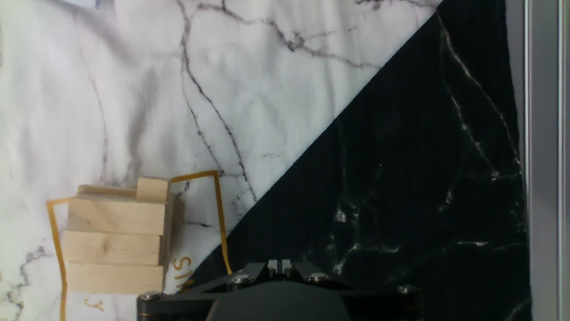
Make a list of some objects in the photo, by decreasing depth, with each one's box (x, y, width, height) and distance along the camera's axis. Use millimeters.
wooden block: [77, 185, 59, 13], 352 mm
wooden block: [136, 177, 35, 25], 340 mm
wooden block: [66, 262, 98, 32], 329 mm
wooden block: [61, 230, 103, 36], 323 mm
wooden block: [68, 194, 98, 41], 322 mm

